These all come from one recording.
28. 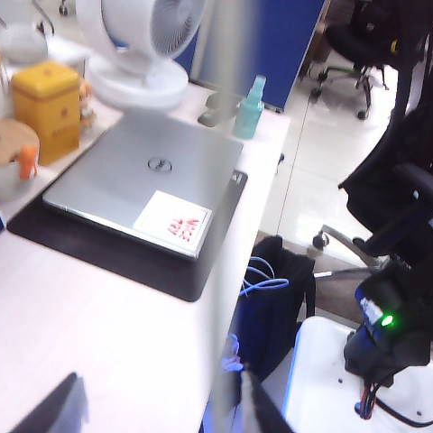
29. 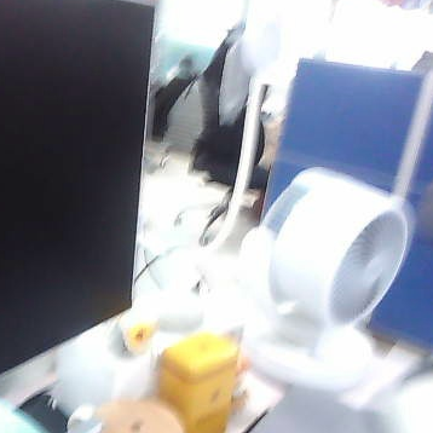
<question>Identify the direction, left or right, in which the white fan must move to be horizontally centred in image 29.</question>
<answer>Left</answer>
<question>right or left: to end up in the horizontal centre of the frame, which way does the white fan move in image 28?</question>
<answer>Right</answer>
